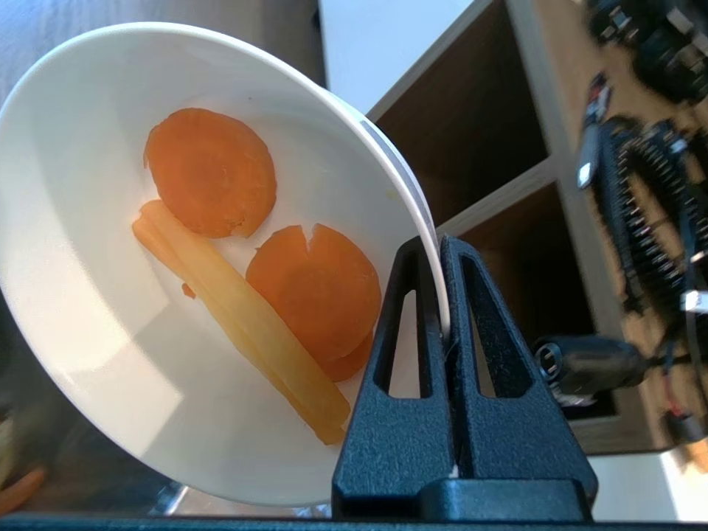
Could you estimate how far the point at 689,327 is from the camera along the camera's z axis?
266 millimetres

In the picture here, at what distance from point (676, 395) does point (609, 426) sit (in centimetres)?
4.3

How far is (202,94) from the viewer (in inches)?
4.97

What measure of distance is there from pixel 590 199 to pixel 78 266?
0.880 feet

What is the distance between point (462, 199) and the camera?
653 mm

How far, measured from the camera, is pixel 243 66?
0.106 metres

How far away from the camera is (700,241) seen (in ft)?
1.027

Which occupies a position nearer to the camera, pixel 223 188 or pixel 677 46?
pixel 223 188

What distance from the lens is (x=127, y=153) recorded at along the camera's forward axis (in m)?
0.143

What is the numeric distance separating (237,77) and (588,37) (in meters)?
0.353

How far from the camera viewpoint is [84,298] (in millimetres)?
153

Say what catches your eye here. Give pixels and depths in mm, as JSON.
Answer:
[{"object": "bowl", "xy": [74, 296], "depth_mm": 150}]

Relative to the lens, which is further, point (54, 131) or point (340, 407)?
point (340, 407)

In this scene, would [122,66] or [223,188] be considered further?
[223,188]

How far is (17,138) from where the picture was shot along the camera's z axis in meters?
0.119

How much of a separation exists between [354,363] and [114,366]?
7.5cm

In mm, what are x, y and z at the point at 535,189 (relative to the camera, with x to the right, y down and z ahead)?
(134, -56, 339)

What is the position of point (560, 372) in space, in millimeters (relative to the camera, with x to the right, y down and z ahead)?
(96, 50, 212)
